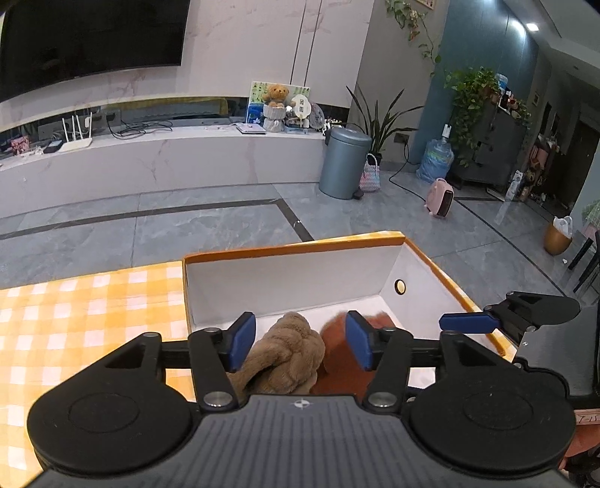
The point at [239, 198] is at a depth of 4.8ft.
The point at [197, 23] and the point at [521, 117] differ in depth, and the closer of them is the point at [197, 23].
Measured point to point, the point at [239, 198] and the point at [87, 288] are 3.9ft apart.
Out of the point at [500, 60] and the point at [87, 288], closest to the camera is the point at [87, 288].
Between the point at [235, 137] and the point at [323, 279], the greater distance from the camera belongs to the point at [235, 137].
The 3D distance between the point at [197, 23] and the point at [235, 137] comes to 2.5ft.
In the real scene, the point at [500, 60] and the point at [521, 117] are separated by 2.3ft, point to point.
